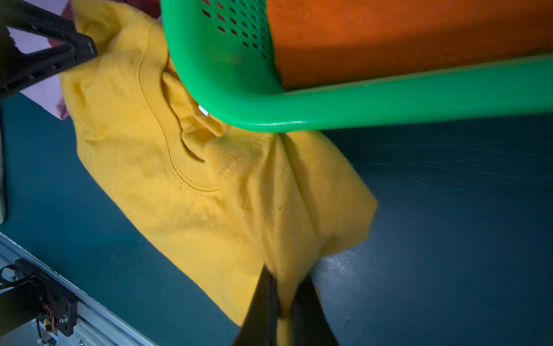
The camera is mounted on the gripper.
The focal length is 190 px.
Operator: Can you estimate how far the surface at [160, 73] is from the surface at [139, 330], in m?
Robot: Just about 0.339 metres.
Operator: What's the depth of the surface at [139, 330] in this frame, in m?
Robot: The depth is 0.287 metres.
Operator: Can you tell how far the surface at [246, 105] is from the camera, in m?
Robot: Its depth is about 0.100 metres.
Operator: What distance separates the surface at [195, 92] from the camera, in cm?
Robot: It's about 10.6 centimetres away.
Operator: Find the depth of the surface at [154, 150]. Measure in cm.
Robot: It's roughly 18.0 centimetres from the lens.
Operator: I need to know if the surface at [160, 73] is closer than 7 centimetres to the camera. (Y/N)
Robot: N
